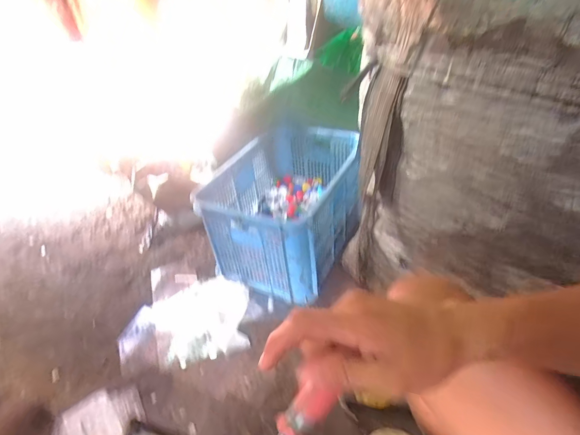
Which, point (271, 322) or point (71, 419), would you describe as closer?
point (71, 419)

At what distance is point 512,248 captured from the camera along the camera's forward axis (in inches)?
20.71

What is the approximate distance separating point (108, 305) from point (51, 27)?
5.886ft

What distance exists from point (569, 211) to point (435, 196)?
0.189 meters

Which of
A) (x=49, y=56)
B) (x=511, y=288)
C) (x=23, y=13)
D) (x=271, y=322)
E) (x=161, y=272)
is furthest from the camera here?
(x=49, y=56)

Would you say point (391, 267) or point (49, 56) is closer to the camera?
point (391, 267)

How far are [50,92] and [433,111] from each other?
2515 millimetres

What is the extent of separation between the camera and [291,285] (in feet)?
3.106

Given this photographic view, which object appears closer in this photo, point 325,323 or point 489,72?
point 325,323

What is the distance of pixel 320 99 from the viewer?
48.65 inches

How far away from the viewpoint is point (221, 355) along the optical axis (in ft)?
2.918

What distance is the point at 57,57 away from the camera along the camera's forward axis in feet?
6.902

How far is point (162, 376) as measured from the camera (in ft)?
2.797

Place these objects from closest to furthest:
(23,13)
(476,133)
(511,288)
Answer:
(476,133), (511,288), (23,13)

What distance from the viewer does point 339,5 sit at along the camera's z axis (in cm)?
215.8

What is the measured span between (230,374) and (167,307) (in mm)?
293

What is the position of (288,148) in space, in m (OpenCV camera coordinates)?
(-0.007, -0.236, 1.198)

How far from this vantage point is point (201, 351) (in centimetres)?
89.0

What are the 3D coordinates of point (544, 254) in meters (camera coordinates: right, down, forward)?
(0.361, 0.052, 0.495)

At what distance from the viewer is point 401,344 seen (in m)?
0.234

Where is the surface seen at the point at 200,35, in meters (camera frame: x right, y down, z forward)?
(-0.466, -0.950, 1.815)

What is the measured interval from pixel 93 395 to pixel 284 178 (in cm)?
86.3

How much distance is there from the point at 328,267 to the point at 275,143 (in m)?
0.481
